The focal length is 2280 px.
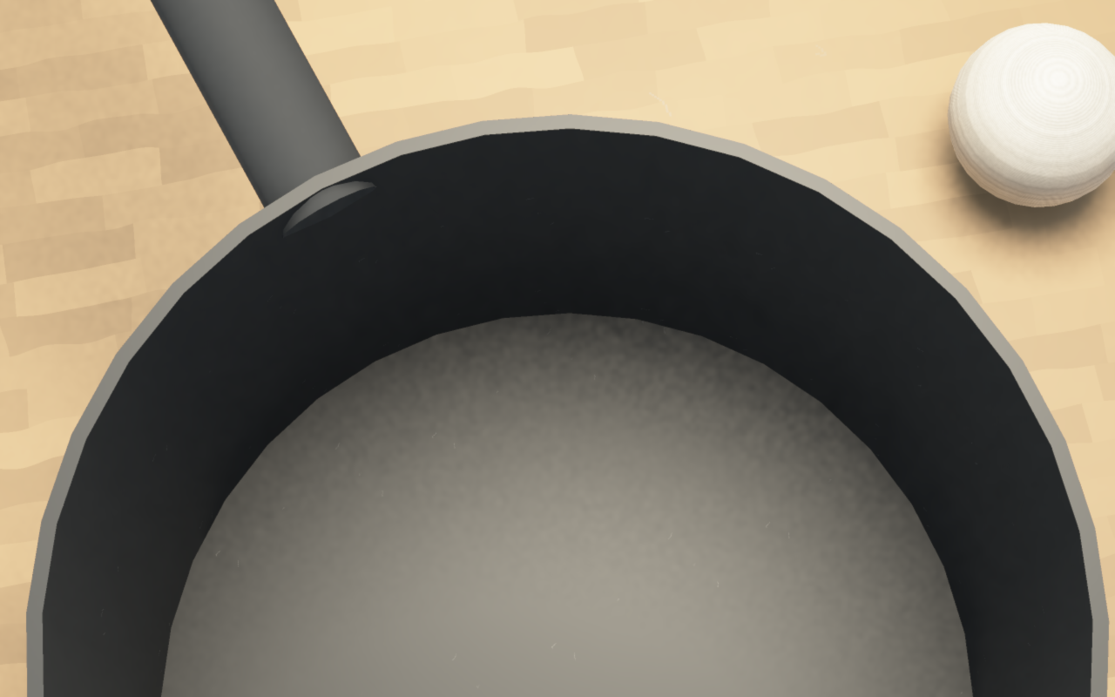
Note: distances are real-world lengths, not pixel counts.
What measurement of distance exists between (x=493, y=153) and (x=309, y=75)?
4.0cm

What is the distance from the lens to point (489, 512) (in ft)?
1.772

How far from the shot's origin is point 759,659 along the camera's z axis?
0.530m

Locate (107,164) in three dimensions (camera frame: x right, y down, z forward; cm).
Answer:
(-11.3, -4.6, 57.0)

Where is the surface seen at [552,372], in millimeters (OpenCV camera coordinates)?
(-1, 6, 550)

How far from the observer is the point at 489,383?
549 mm

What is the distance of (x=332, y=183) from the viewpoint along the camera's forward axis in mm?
446

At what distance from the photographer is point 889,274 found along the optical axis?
455 millimetres

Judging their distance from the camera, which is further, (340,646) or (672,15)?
(672,15)

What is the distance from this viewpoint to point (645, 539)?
538 mm

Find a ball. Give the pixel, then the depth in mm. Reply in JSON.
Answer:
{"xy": [1036, 115], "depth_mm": 528}

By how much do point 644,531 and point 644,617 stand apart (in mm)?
21

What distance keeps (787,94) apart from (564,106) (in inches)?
2.22

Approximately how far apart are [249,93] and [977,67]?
18.5 cm

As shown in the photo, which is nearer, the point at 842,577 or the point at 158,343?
the point at 158,343

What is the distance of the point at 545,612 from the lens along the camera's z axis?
533 millimetres

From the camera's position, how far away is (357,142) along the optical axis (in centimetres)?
57.2

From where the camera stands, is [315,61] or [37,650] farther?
[315,61]
